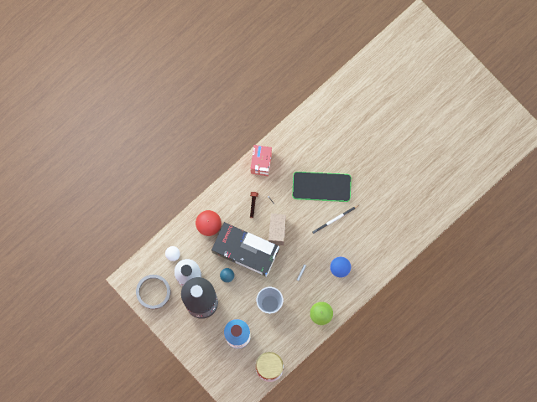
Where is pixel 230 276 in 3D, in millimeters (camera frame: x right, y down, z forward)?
(-103, 204, 4851)

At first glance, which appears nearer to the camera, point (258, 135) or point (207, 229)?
point (207, 229)

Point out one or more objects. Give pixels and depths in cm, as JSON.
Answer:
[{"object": "box", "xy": [245, 249], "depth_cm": 483.6}, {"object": "cup", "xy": [269, 300], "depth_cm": 487.3}]

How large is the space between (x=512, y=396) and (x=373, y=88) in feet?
3.848

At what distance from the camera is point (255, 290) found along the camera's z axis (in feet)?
16.016

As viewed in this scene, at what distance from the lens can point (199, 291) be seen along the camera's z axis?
457.0cm

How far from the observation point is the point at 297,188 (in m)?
4.915

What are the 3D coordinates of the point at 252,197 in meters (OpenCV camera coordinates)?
(-0.042, -0.010, 4.908)

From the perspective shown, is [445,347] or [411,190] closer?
[411,190]

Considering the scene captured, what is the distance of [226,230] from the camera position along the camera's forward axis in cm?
484.4

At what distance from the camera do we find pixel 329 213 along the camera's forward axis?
4.912 m

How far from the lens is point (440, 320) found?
5.575m

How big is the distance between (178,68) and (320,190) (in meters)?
0.977

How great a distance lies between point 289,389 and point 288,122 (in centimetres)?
99.6

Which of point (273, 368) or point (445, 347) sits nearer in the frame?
point (273, 368)

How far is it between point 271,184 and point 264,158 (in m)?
0.103

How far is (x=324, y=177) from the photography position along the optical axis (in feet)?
16.137

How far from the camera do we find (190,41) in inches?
224.92
